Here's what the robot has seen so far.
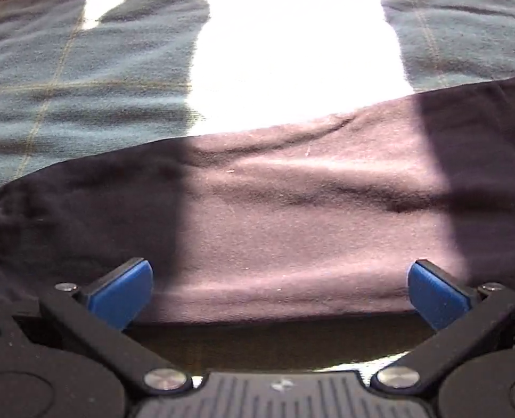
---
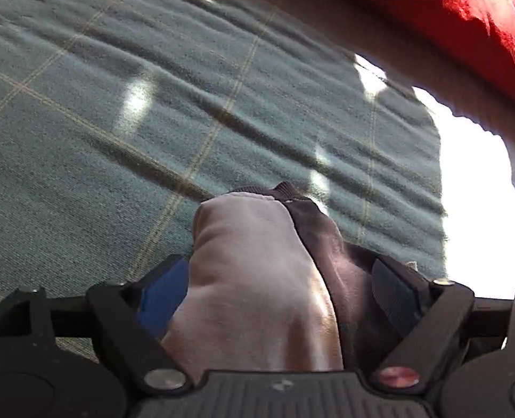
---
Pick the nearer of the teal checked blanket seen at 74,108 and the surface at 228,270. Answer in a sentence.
From the camera's viewpoint, the closer of the teal checked blanket seen at 74,108 and the surface at 228,270 is the surface at 228,270.

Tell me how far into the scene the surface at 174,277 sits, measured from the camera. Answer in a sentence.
The surface at 174,277 appears at a camera distance of 13.3 cm.

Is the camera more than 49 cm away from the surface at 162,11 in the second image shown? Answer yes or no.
No.

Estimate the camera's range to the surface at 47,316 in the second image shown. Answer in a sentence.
The image puts the surface at 47,316 in the second image shown at a depth of 7.9 cm.

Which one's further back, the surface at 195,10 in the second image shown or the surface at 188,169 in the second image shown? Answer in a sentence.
Of the surface at 195,10 in the second image shown and the surface at 188,169 in the second image shown, the camera is farther from the surface at 195,10 in the second image shown.

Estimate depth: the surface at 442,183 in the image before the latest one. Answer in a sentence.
The depth of the surface at 442,183 in the image before the latest one is 22.5 cm.

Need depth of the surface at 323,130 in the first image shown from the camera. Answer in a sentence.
The depth of the surface at 323,130 in the first image shown is 25.2 cm.

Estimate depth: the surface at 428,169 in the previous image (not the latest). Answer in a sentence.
The depth of the surface at 428,169 in the previous image (not the latest) is 23.2 cm.

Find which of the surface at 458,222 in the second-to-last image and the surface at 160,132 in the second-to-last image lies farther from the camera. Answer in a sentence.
When the surface at 458,222 in the second-to-last image and the surface at 160,132 in the second-to-last image are compared by camera distance, the farther is the surface at 160,132 in the second-to-last image.

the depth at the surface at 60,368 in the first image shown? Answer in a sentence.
The surface at 60,368 in the first image shown is at a depth of 6.2 cm.

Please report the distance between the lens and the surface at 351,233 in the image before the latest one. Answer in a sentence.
From the look of it, the surface at 351,233 in the image before the latest one is 22.1 cm from the camera.

